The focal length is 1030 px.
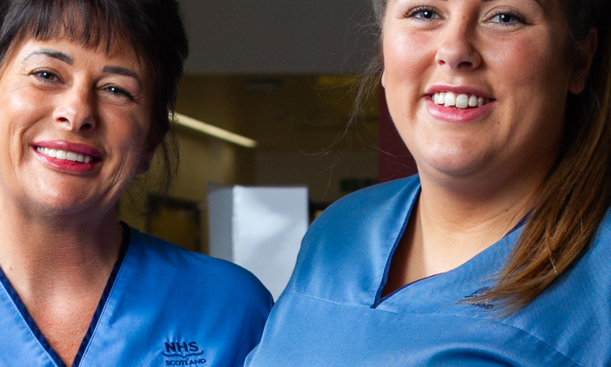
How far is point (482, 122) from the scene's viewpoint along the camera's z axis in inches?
43.7

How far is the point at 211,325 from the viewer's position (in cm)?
148

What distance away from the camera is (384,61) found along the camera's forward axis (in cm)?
129

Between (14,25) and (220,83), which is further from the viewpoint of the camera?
(220,83)

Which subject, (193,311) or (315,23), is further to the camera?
(315,23)

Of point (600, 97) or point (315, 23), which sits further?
point (315, 23)

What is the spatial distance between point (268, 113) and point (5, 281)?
9463 mm

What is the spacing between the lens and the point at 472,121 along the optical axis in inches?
43.8

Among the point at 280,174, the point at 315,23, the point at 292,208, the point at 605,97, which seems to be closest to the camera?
the point at 605,97

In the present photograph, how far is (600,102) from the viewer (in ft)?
3.85

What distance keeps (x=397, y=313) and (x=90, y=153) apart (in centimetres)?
48

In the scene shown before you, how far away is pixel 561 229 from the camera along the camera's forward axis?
1.09 m

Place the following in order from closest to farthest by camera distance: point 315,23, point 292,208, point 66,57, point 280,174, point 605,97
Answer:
1. point 605,97
2. point 66,57
3. point 292,208
4. point 315,23
5. point 280,174

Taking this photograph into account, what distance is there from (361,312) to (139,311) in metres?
0.40

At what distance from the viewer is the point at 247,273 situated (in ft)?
5.22

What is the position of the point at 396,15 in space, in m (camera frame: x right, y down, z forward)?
(0.10, -0.19, 1.19)

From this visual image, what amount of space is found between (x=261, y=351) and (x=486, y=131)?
0.41 m

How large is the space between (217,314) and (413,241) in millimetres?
341

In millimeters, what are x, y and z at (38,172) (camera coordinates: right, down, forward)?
(-356, -15, 1366)

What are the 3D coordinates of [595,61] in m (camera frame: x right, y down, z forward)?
(0.33, -0.14, 1.19)

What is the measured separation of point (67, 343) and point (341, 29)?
637 cm

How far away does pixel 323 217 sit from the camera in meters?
1.50

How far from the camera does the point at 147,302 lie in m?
1.49
